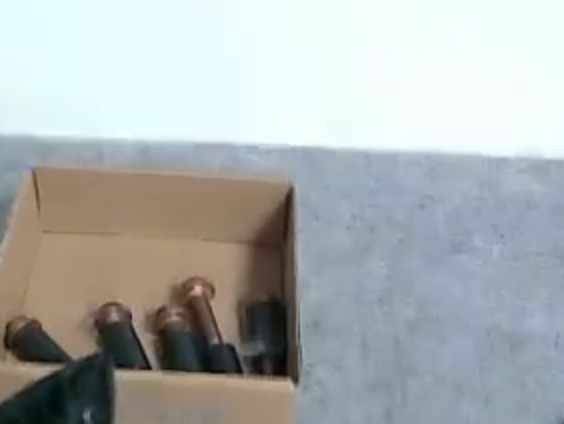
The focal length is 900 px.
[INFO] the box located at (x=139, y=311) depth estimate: 466 mm
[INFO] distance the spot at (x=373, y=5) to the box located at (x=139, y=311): 233 mm
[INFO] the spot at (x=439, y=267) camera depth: 507 mm
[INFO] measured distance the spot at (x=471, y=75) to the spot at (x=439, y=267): 143 mm
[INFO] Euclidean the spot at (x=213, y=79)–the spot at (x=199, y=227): 120 mm
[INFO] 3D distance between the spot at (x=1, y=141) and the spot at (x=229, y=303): 196 mm
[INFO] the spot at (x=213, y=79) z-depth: 583 mm
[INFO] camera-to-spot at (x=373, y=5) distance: 549 mm
